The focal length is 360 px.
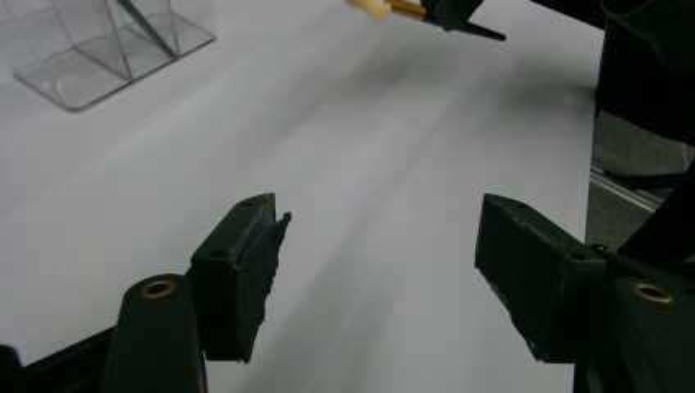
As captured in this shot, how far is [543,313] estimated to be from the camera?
0.242ft

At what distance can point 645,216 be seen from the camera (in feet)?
4.10

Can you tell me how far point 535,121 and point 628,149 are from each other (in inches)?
60.74

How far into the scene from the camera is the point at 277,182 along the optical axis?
0.720ft

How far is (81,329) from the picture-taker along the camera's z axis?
0.15m

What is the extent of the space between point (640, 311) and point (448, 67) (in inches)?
12.32

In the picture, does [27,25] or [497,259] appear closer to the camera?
[497,259]

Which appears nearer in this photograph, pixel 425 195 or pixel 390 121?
pixel 425 195

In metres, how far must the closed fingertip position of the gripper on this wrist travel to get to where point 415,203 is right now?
0.12

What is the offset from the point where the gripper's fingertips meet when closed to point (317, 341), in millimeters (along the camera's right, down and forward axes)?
(-24, 62, 56)

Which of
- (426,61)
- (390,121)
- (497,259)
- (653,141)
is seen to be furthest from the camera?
(653,141)

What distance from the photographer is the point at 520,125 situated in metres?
0.30

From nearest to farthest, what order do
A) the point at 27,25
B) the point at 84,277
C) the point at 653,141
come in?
the point at 84,277 → the point at 27,25 → the point at 653,141

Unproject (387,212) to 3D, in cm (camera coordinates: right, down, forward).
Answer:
(2.5, 1.0, 22.3)

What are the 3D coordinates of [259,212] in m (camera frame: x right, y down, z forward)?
(-0.022, 0.004, 0.088)

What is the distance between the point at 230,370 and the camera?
15.5 cm

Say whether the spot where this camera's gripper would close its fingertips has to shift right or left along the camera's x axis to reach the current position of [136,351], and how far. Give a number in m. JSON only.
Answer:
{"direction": "left", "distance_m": 0.041}

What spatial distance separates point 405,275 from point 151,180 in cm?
15.4

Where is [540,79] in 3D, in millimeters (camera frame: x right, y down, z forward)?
(194, -119, 357)

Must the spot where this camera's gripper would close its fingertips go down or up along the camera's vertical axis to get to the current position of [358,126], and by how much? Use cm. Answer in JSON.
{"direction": "up", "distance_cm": 5.9}

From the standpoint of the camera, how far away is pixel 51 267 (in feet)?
0.54

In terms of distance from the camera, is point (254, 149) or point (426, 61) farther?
point (426, 61)

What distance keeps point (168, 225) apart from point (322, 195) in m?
0.09

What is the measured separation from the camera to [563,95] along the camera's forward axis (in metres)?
0.35

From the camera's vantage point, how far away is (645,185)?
51.38 inches

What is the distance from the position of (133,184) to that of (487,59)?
1.095 ft

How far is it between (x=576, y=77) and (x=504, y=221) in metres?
0.38
